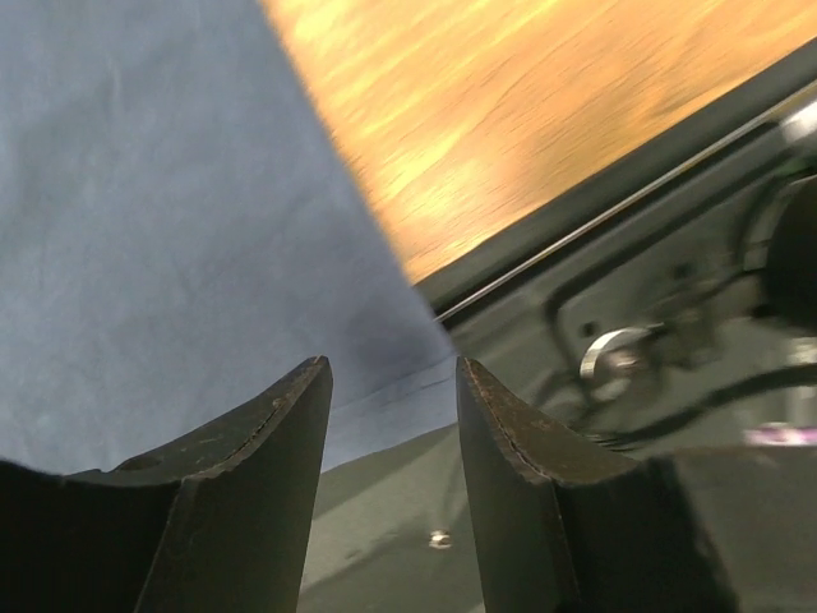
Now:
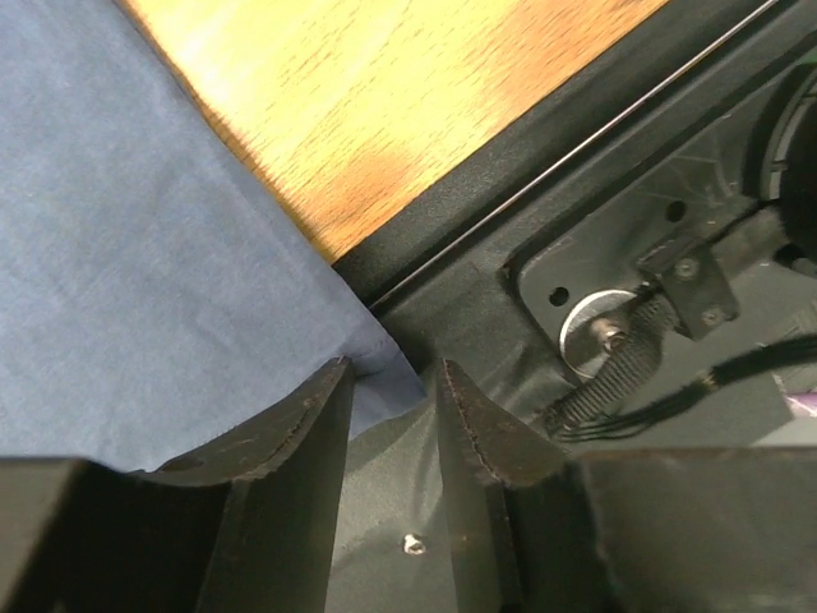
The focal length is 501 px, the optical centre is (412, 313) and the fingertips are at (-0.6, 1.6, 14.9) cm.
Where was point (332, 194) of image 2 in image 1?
[420, 231]
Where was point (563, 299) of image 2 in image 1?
[588, 333]
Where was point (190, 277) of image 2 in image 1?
[297, 285]
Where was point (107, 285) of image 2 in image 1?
[226, 284]
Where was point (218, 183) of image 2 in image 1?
[341, 209]
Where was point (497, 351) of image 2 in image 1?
[529, 373]
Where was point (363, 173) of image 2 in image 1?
[444, 219]
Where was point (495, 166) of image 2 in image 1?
[541, 222]
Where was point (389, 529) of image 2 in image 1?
[423, 524]
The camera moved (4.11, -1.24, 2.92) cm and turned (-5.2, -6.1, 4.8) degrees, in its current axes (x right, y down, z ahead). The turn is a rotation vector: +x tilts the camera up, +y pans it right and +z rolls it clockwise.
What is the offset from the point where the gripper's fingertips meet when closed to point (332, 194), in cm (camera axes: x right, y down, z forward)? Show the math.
In image 1: (420, 231)
Lens distortion: small
With the camera's turn undone = (420, 231) rotated by (5.2, 6.1, -4.8) degrees = (465, 180)
Parallax in x = 465 - 332 = 133 px
Pixels from centre = 465 - 412 = 53 px
Depth = (focal length * move right - pixels from centre * move ahead) / parallax = (501 * 4.11 - 53 * 2.92) / 133 = (2059.11 - 154.76) / 133 = 1904.35 / 133 = 14.3 cm
Right of the camera = (x - centre x) * depth / focal length = (332 - 412) * 14.3 / 501 = -2.3 cm
Down from the camera = (y - centre y) * depth / focal length = (194 - 313) * 14.3 / 501 = -3.4 cm
Offset = (right, down, depth) - fingertips = (-2.3, -3.4, 14.3) - (-0.6, 1.6, 14.9) = (-1.7, -5.0, -0.6) cm
Is that point where the fingertips would close? no
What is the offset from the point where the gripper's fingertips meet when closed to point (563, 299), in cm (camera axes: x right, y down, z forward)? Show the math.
In image 1: (588, 333)
Lens distortion: small
With the camera's turn undone = (588, 333) rotated by (5.2, 6.1, -4.8) degrees = (650, 270)
Parallax in x = 650 - 563 = 87 px
Pixels from centre = 650 - 412 = 238 px
Depth = (focal length * move right - pixels from centre * move ahead) / parallax = (501 * 4.11 - 238 * 2.92) / 87 = (2059.11 - 694.96) / 87 = 1364.15 / 87 = 15.7 cm
Right of the camera = (x - centre x) * depth / focal length = (563 - 412) * 15.7 / 501 = 4.7 cm
Down from the camera = (y - centre y) * depth / focal length = (299 - 313) * 15.7 / 501 = -0.4 cm
Offset = (right, down, depth) - fingertips = (4.7, -0.4, 15.7) - (-0.6, 1.6, 14.9) = (5.3, -2.0, 0.8) cm
Is that point where the fingertips would close? no
